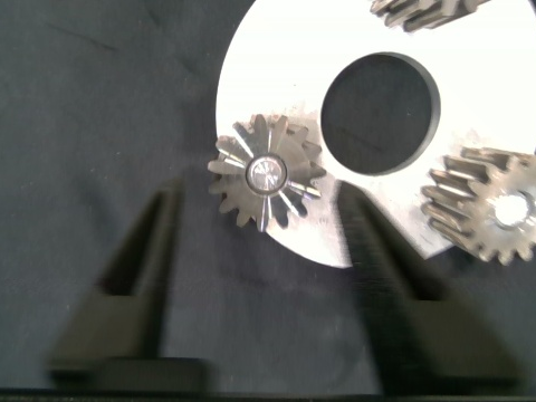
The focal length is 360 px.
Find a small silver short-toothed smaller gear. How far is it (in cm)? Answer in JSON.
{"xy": [494, 207], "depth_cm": 13.3}
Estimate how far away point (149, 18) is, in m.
0.152
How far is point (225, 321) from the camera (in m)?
0.185
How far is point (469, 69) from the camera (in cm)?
15.2
